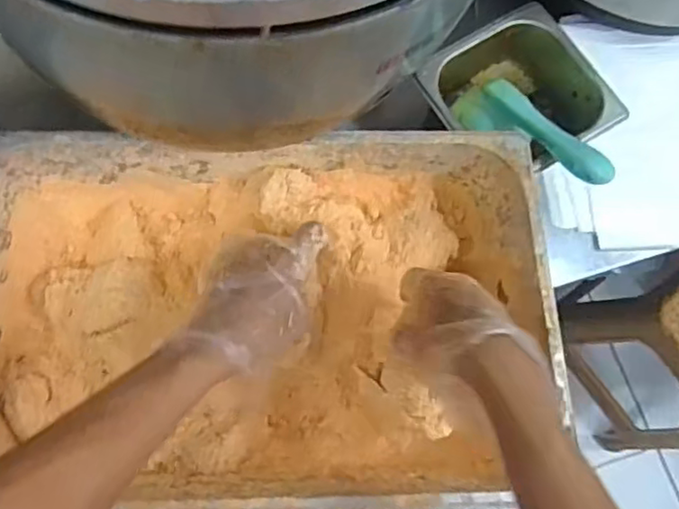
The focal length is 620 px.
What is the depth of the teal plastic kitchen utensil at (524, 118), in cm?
65.0
